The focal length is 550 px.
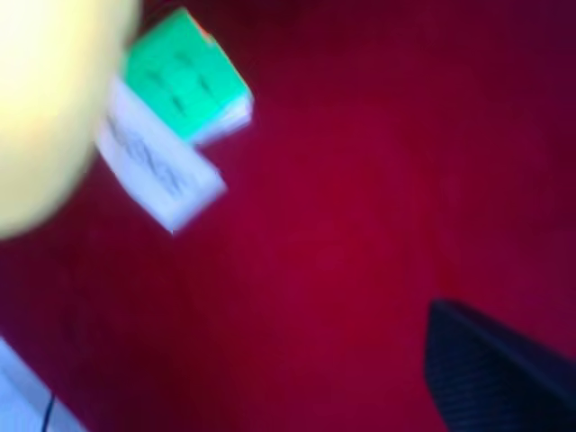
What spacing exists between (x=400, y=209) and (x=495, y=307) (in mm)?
91

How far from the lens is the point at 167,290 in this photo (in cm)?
36.4

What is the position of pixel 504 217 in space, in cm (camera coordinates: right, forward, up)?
(14.0, 36.8, 0.7)

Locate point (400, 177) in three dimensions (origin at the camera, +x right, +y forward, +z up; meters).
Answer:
(0.071, 0.365, 0.033)

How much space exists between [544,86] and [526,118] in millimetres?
23

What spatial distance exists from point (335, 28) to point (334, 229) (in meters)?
0.129

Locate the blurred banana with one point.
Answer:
(45, 108)

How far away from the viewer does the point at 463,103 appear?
0.364 metres

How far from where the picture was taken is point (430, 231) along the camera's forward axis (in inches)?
14.46

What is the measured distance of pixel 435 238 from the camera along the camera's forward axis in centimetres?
36.8

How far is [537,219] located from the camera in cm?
36.9

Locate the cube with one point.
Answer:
(184,76)

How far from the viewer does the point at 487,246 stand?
1.211ft

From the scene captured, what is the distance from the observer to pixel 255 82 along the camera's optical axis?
1.171 feet

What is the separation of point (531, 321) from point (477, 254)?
0.192 feet

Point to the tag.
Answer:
(157, 171)

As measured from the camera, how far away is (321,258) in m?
0.367
